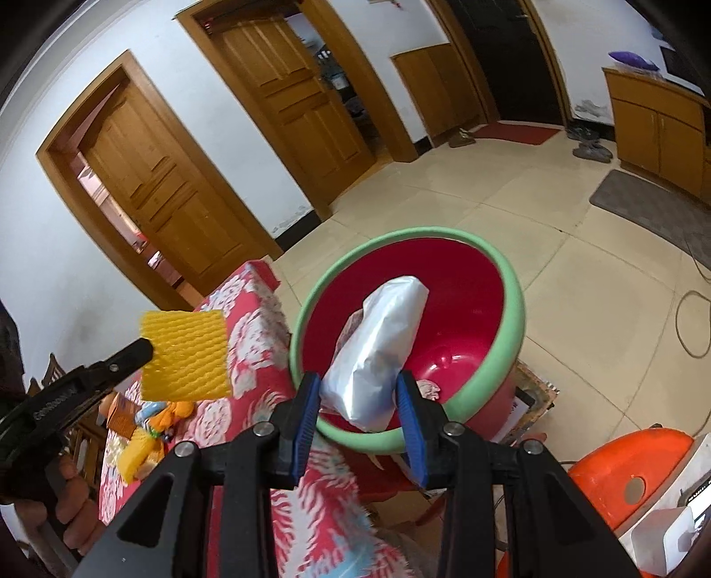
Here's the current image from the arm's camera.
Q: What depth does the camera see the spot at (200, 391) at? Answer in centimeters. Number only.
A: 16.7
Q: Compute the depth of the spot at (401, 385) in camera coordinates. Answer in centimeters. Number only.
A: 10.7
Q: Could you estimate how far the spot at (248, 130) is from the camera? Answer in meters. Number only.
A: 1.378
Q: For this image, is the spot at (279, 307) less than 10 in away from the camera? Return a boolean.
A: false
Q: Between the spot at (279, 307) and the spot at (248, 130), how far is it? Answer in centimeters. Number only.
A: 158.4
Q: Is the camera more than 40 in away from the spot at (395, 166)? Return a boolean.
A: true
